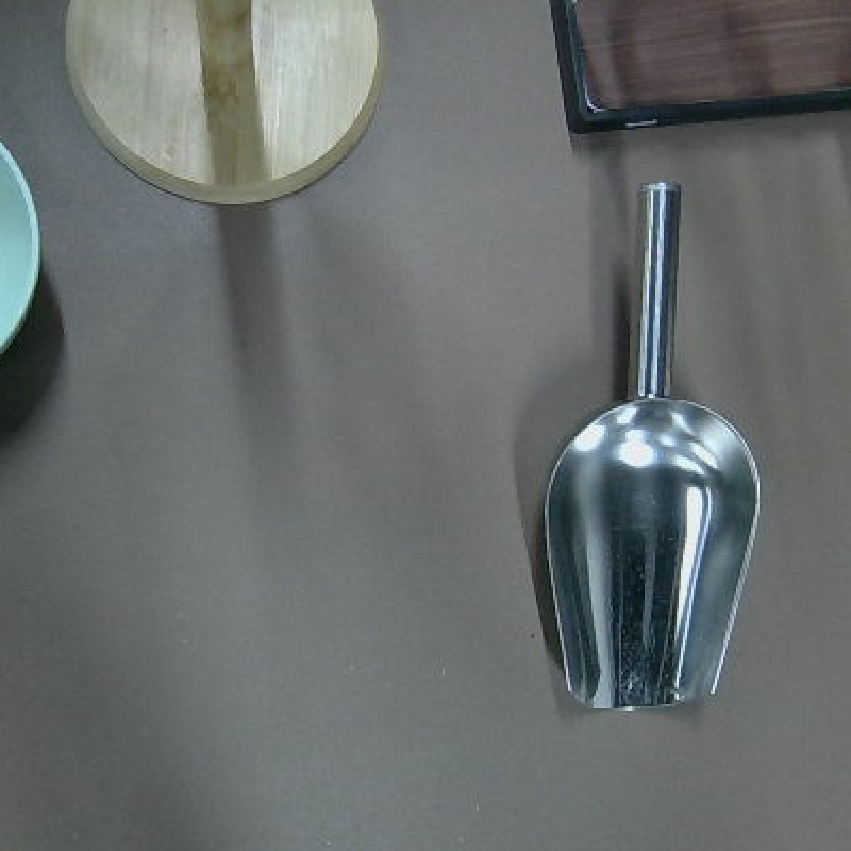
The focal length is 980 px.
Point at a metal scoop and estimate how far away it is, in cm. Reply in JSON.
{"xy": [654, 494], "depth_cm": 44.2}
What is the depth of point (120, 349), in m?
0.456
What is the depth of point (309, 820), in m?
0.447
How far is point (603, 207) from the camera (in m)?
0.482
